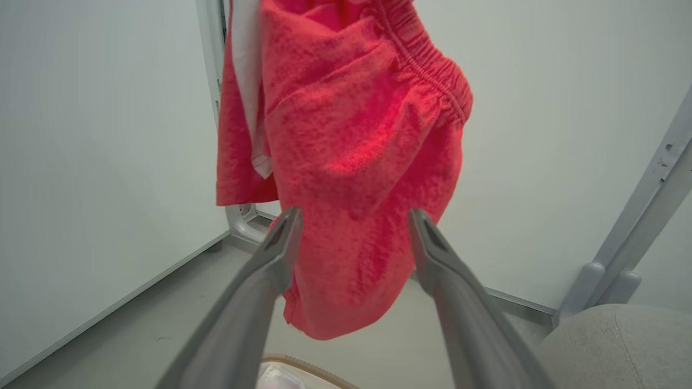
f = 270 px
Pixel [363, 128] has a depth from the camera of 0.135 meters.
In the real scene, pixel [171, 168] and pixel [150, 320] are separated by 0.396 meters, point to point.
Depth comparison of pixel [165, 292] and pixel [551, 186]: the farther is pixel [165, 292].
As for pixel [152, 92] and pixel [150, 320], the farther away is pixel [150, 320].
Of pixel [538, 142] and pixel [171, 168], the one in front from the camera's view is pixel [538, 142].
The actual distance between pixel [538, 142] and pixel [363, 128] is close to 0.547 meters.
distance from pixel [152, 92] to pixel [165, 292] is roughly 0.538 meters
